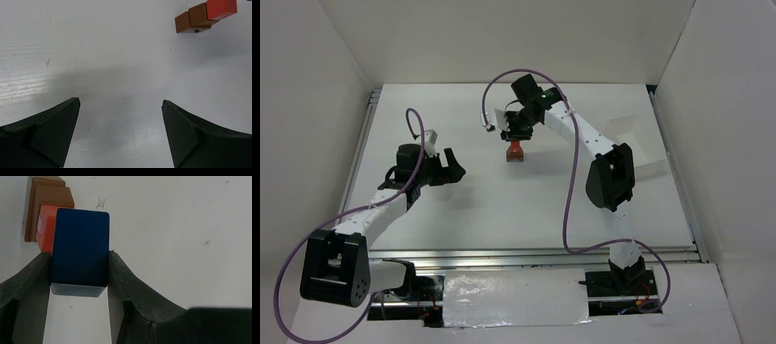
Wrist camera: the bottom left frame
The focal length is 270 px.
Question: How far left/right must the TCP travel to sit in line with the blue wedge located at 80,246?
Answer: 0.1 cm to the right

